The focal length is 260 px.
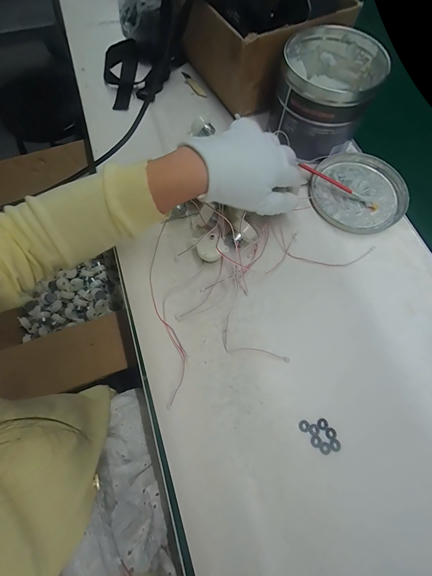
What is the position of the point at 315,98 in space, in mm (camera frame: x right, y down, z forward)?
(124, -236, 325)

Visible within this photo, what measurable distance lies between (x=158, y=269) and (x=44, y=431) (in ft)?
0.623

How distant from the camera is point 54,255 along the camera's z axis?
0.262 meters

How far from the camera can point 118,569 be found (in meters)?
0.211

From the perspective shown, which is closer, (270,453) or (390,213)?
(270,453)

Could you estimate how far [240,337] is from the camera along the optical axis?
296 mm

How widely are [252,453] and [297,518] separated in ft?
0.219

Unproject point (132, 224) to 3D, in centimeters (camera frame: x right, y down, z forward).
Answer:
(-8.6, -6.5, 26.9)

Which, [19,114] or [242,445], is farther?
[19,114]

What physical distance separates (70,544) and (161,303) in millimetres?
207

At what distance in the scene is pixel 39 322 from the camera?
0.634m

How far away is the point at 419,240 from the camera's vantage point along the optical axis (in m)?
0.349

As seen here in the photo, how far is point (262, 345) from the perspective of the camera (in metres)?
0.294

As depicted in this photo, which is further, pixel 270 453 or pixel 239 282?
pixel 239 282

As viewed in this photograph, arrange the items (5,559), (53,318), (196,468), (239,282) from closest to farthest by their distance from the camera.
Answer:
1. (5,559)
2. (196,468)
3. (239,282)
4. (53,318)

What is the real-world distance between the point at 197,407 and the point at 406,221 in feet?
1.210

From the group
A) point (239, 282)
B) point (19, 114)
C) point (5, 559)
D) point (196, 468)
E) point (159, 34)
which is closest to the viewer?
point (5, 559)

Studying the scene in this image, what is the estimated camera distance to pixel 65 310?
2.134 feet

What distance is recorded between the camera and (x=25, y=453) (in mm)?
185

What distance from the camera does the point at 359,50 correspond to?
353 millimetres

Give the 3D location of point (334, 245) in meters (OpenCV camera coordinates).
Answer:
(0.155, -0.056, 0.340)

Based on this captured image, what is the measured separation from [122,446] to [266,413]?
0.208 m

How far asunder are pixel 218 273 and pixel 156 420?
0.574 ft
